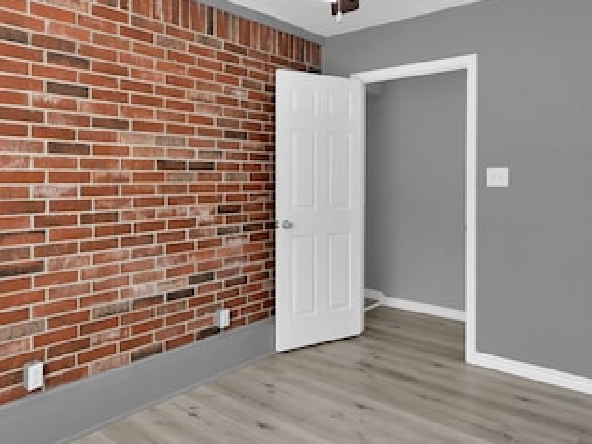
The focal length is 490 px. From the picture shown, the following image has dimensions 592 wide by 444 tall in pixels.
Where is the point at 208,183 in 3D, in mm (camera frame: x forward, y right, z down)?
(3110, -585, -254)

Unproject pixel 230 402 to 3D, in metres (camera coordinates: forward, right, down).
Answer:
(2.84, -0.40, 1.01)

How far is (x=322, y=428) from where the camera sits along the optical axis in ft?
8.62

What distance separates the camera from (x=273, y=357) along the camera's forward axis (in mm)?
3543

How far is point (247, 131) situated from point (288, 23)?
96 cm

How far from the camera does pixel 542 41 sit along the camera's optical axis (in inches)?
127

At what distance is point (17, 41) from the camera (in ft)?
6.64

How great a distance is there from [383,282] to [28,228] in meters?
3.71

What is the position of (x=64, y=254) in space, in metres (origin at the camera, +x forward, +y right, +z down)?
(2.30, -1.16, 0.16)

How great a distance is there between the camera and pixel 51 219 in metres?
2.22

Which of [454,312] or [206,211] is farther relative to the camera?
[454,312]

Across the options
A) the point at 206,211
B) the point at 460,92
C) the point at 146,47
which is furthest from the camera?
the point at 460,92

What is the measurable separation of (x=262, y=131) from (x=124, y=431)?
214 centimetres

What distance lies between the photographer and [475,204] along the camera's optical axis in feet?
11.6

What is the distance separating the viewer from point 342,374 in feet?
10.9

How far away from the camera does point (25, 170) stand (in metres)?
2.10

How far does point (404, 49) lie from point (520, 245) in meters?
1.59

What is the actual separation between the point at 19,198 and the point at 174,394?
1468 mm

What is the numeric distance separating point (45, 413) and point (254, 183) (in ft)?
6.43

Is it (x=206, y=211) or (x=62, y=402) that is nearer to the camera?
(x=62, y=402)

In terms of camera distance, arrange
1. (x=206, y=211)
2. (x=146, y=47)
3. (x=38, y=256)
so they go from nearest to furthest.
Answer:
(x=38, y=256)
(x=146, y=47)
(x=206, y=211)

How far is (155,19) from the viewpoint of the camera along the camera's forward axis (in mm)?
2665
